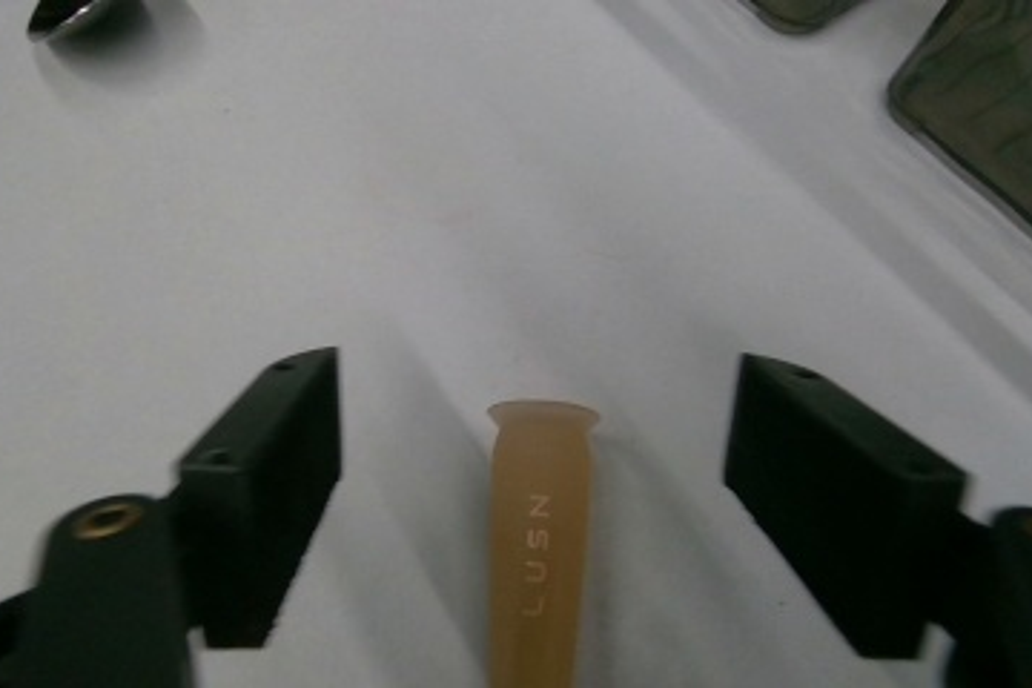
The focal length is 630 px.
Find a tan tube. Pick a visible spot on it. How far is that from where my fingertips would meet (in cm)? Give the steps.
Where the fingertips would meet: pixel (521, 380), depth ~ 11.2 cm
Tan tube: pixel (543, 448), depth ~ 11.1 cm
Ahead = object depth - fingertip depth = 11.1 - 11.2 = -0.1 cm
Right of the fingertips ~ 0.4 cm
Down from the fingertips ~ 1.2 cm
Total distance = sqrt(ahead**2 + right**2 + down**2) = sqrt((-0.1)**2 + 0.4**2 + 1.2**2) = 1.3 cm
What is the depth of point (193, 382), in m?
0.137
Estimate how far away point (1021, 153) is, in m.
0.129
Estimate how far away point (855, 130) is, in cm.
14.8
